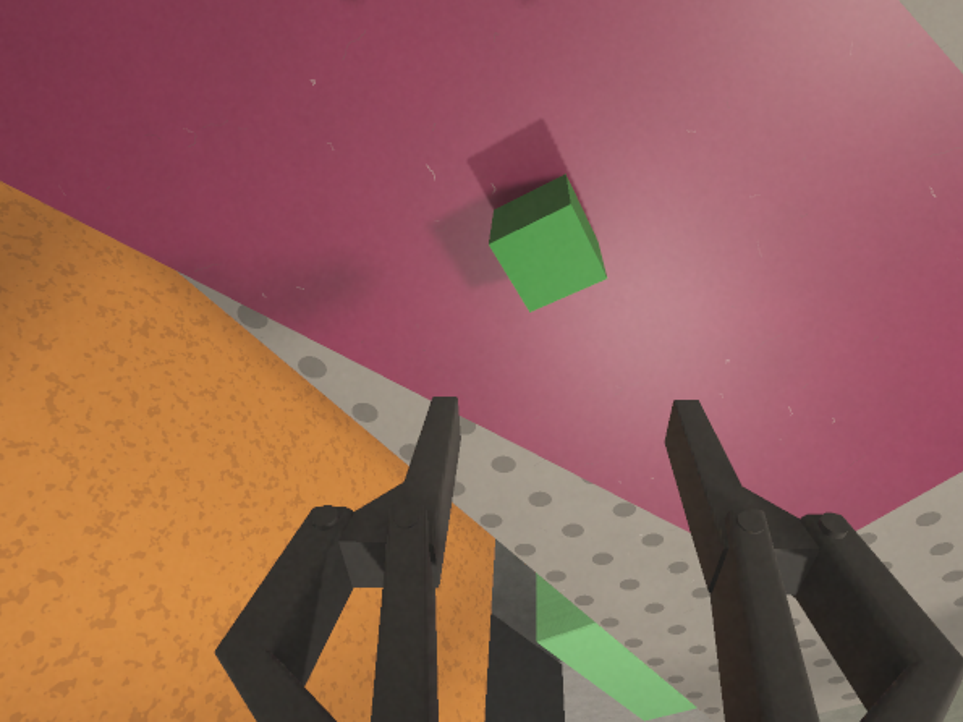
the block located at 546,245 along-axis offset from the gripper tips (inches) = 3.8
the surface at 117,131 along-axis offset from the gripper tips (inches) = 5.3
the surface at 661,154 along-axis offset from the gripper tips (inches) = 5.3
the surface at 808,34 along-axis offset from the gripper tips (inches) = 5.2
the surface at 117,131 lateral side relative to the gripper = left
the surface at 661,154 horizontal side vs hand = right
